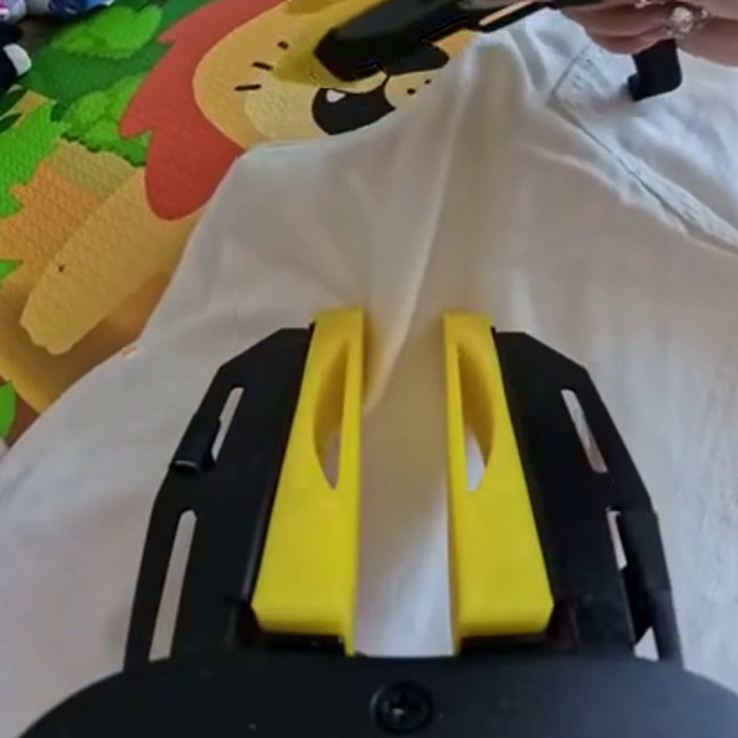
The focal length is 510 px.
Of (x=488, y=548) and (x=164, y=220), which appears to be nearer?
(x=488, y=548)

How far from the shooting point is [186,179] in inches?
10.19

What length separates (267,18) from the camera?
313 millimetres

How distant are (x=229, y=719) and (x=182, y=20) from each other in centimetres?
42.8

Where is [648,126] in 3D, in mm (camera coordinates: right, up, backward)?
(149, 127, -225)

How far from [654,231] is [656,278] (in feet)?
0.08

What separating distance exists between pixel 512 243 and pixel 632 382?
75mm

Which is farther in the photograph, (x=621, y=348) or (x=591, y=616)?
(x=621, y=348)

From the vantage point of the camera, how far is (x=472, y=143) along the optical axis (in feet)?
0.69

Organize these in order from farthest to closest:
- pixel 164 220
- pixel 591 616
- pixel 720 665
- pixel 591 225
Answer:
1. pixel 164 220
2. pixel 591 225
3. pixel 720 665
4. pixel 591 616

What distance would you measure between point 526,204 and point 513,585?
0.18 m

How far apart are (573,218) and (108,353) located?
222mm

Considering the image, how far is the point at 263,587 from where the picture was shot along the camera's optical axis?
69 mm

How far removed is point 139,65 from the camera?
0.992 feet

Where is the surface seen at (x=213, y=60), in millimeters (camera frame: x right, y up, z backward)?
(-111, 205, -297)

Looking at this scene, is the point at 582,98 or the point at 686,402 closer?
the point at 686,402

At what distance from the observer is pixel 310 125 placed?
0.27 meters

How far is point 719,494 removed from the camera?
0.558ft

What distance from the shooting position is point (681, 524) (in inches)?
6.54

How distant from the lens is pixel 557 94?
225mm

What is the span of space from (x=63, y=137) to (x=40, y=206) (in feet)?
0.19

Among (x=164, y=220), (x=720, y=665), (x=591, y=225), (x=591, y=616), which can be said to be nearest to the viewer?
(x=591, y=616)

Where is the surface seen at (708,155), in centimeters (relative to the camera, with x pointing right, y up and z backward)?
(18.4, 11.2, -22.1)
